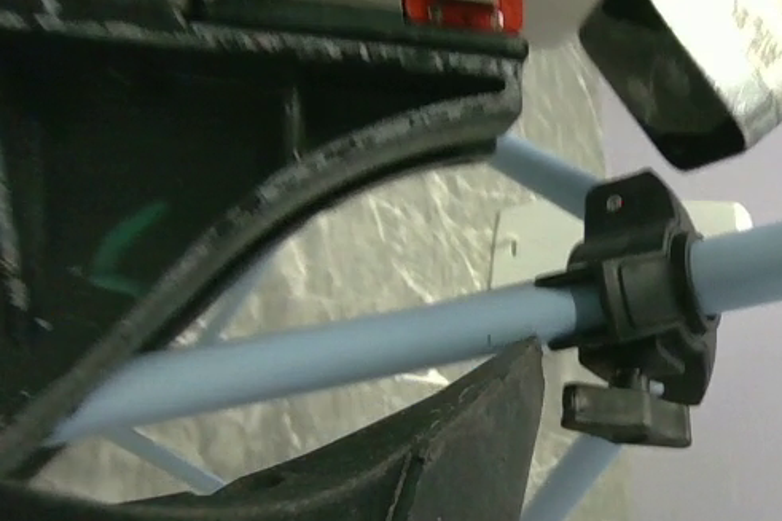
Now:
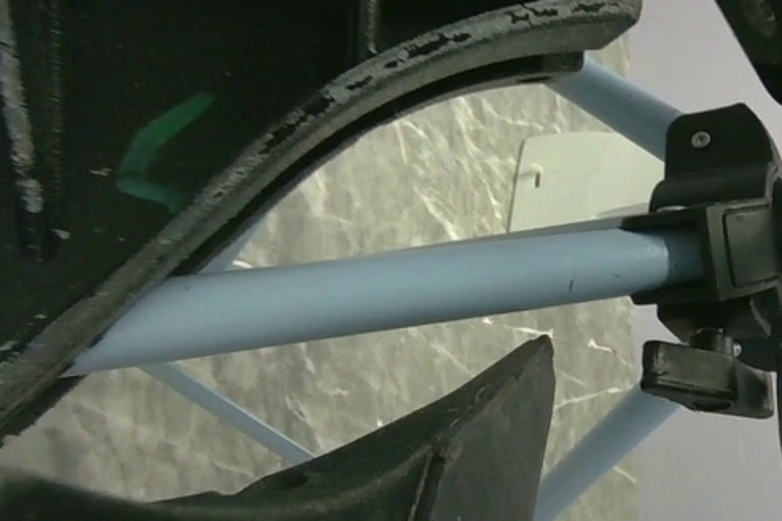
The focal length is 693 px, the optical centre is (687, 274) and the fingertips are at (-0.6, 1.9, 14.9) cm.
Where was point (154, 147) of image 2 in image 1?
[119, 247]
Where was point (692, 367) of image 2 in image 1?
[607, 403]
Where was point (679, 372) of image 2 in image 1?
[595, 408]
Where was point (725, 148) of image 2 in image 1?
[634, 209]
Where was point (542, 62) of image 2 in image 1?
[456, 150]
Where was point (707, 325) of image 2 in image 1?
[625, 366]
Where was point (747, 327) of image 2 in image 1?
[659, 365]
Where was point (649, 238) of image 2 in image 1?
[558, 292]
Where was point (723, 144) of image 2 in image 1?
[633, 205]
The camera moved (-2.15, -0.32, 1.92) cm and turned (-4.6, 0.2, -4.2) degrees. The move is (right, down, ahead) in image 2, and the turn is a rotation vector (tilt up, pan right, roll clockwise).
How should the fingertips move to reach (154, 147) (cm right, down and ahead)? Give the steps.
Same point in image 1: (119, 247)
Lens distortion: small
With the camera's turn undone = (119, 247) rotated by (4.6, -0.2, 4.2) degrees = (115, 149)
Parallax in x = 115 - 154 = -39 px
Pixels from centre = 115 - 687 = -572 px
Depth = (focal length × move right - pixels from centre × move ahead) / parallax = (693 × (-2.15) - (-572) × 1.92) / (-39) = (-1489.95 - (-1098.24)) / (-39) = -391.71 / (-39) = 10.0 cm
Right of the camera = (x - centre x) × depth / focal length = (154 - 687) × 10.0 / 693 = -7.7 cm
Down from the camera = (y - centre y) × depth / focal length = (147 - 274) × 10.0 / 693 = -1.8 cm
Offset = (right, down, depth) - fingertips = (-7.7, -1.8, 10.0) - (-0.6, 1.9, 14.9) = (-7.1, -3.7, -4.9) cm
Between the fingers? no
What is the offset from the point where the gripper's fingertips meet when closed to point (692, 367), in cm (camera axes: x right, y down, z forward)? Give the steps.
Same point in image 1: (607, 403)
Lens distortion: small
With the camera's turn undone = (607, 403) rotated by (4.6, -0.2, 4.2) degrees = (598, 340)
Parallax in x = 598 - 692 = -94 px
Pixels from centre = 598 - 687 = -89 px
Depth = (focal length × move right - pixels from centre × move ahead) / parallax = (693 × (-2.15) - (-89) × 1.92) / (-94) = (-1489.95 - (-170.88)) / (-94) = -1319.07 / (-94) = 14.0 cm
Right of the camera = (x - centre x) × depth / focal length = (692 - 687) × 14.0 / 693 = 0.1 cm
Down from the camera = (y - centre y) × depth / focal length = (367 - 274) × 14.0 / 693 = 1.9 cm
Offset = (right, down, depth) - fingertips = (0.1, 1.9, 14.0) - (-0.6, 1.9, 14.9) = (0.7, 0.0, -0.9) cm
Between the fingers? yes
